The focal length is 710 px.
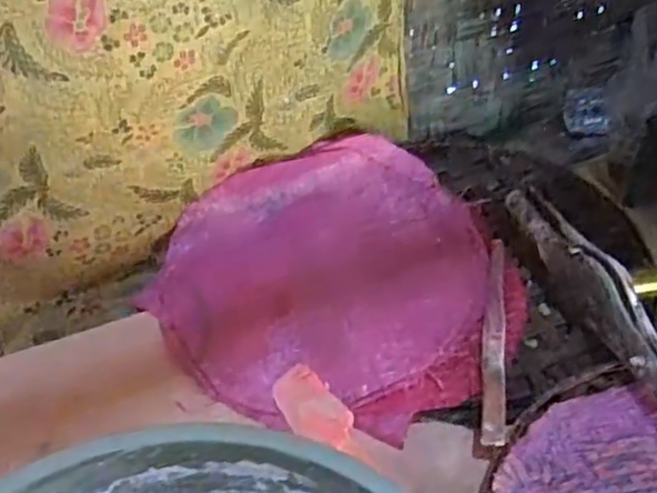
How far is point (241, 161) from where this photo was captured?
2.716 ft

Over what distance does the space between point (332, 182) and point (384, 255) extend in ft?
0.406

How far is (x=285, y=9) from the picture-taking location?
27.39 inches

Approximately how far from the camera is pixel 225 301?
2.554 feet

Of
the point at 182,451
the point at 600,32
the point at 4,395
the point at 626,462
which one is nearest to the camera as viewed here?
the point at 182,451

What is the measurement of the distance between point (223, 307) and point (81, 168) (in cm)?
20.5

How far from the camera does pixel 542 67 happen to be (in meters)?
1.089

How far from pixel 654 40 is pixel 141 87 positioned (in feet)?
1.952

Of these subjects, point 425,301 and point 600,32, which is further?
point 600,32

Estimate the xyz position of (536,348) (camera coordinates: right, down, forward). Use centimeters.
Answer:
(21.5, 10.5, 72.7)

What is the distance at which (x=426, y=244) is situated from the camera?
823 mm

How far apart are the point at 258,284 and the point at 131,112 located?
223mm

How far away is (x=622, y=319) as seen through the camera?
68.7cm

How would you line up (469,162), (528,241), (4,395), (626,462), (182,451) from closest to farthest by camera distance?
(182,451) < (626,462) < (4,395) < (528,241) < (469,162)

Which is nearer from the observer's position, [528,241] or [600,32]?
[528,241]

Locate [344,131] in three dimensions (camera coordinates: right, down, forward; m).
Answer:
(0.020, -0.145, 0.892)

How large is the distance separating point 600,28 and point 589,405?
648 millimetres

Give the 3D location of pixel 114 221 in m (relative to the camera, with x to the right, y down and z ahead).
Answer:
(-0.238, -0.028, 0.796)

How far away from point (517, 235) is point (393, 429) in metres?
0.278

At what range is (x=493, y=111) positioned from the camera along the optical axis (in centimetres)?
110.3

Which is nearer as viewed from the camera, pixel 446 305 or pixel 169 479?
pixel 169 479

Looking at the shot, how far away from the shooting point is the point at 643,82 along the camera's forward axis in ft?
2.798

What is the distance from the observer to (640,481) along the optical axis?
61.6 centimetres
